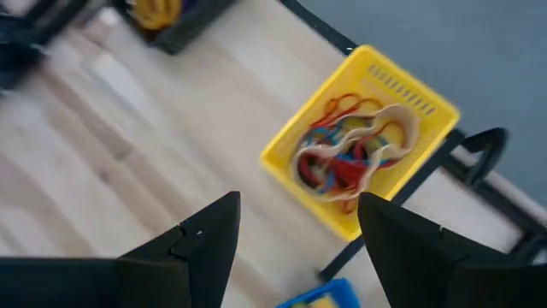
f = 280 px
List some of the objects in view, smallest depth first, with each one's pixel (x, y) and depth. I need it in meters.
- yellow plastic basket: [367, 72], 0.278 m
- black plastic bin: [173, 38], 0.342 m

